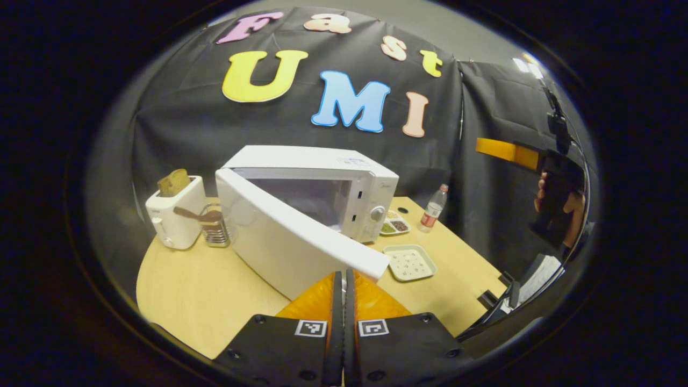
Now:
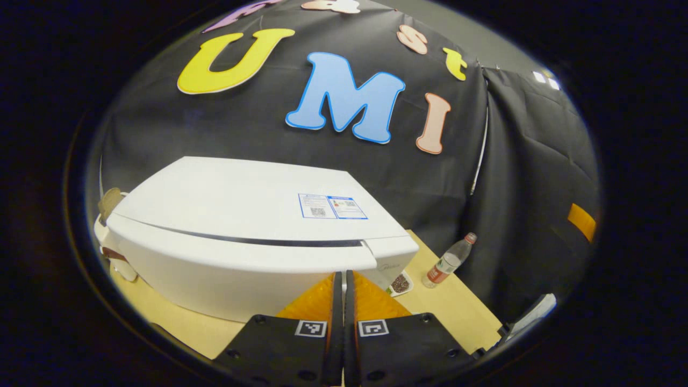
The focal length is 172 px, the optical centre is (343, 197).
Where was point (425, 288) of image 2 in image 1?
[421, 232]
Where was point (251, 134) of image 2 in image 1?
[289, 130]
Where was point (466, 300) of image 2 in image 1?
[457, 243]
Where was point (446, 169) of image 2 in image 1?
[429, 148]
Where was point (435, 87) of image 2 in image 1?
[414, 86]
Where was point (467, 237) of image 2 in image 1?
[441, 187]
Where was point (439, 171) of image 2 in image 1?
[424, 149]
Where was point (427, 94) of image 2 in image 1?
[407, 93]
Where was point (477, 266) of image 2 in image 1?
[470, 228]
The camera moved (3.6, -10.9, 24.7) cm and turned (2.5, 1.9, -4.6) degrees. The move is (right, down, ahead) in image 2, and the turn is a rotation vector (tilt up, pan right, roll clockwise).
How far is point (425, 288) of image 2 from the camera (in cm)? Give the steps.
Match in image 1: (421, 232)
Lens distortion: too large to triangulate
Depth ≈ 43.3 cm
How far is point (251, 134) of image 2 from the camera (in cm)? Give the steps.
Match in image 1: (289, 130)
Lens distortion: too large to triangulate
Depth ≈ 40.0 cm
